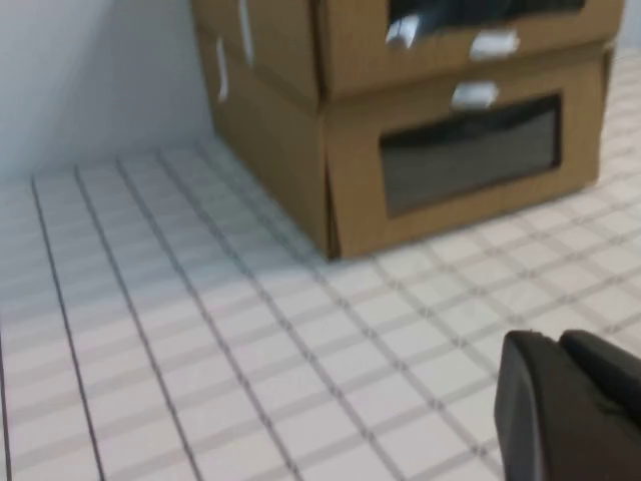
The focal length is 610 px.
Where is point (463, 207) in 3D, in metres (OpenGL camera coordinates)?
(0.123, 0.034, -0.532)

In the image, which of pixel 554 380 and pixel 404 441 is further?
pixel 404 441

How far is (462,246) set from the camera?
1.697ft

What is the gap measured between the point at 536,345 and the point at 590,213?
484mm

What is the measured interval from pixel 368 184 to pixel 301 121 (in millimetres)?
71

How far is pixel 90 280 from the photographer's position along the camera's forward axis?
0.51 meters

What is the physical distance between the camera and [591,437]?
7.9 cm

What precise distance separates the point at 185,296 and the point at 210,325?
0.151 feet

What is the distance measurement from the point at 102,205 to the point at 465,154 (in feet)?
1.20

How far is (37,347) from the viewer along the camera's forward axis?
0.44 m

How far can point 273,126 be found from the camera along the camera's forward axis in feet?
1.77

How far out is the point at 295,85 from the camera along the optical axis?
1.505 feet

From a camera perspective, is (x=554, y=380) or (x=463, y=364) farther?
(x=463, y=364)

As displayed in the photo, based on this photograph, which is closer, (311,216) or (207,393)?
(207,393)

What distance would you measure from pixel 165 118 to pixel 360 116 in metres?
0.36

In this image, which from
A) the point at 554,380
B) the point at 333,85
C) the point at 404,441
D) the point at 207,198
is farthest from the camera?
the point at 207,198

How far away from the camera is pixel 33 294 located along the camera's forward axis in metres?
0.50

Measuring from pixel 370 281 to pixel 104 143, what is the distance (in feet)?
1.33

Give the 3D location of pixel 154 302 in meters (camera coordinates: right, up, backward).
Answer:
(-0.132, -0.044, -0.481)

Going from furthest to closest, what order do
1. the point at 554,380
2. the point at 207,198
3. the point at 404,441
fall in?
1. the point at 207,198
2. the point at 404,441
3. the point at 554,380

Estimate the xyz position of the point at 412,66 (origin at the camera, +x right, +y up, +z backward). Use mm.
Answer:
(65, 131, -445)

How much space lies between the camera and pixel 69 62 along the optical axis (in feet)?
2.17

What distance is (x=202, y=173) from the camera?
0.68 meters
